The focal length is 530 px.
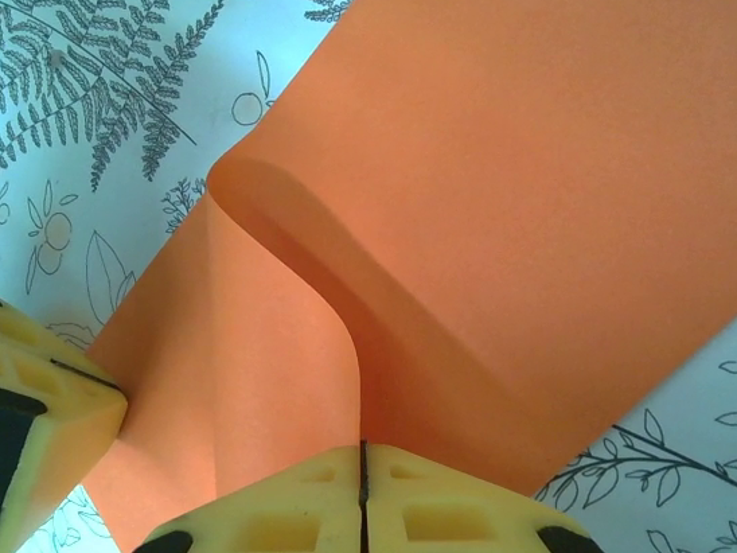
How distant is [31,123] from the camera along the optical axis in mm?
149

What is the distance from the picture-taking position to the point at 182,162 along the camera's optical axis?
5.07 inches

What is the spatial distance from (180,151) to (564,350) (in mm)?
99

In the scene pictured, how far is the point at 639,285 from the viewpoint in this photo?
91 mm

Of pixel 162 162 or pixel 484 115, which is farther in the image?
pixel 162 162

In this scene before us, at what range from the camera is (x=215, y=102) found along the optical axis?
4.96 inches

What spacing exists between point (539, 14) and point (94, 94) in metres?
0.116

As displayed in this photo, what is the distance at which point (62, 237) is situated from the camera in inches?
5.61

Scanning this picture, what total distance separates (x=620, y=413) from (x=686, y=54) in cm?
6.3

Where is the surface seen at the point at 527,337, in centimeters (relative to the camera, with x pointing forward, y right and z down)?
(9.7, 2.9, 1.1)

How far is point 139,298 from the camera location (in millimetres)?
131

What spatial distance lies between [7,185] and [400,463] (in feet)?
0.472

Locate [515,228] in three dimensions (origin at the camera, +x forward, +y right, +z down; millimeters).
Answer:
(99, 28, -9)

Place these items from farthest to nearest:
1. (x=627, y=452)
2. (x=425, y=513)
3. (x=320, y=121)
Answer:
(x=320, y=121)
(x=627, y=452)
(x=425, y=513)

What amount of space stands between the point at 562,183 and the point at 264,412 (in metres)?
0.075

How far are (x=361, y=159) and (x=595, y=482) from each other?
7.6 cm

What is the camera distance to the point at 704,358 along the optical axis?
88 mm

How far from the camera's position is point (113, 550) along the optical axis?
0.431 feet

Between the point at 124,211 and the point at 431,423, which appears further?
the point at 124,211

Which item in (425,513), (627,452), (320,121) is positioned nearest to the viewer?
(425,513)

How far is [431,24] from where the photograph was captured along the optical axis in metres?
0.107

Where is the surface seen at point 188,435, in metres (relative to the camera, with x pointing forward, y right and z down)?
(0.124, -0.043, 0.038)
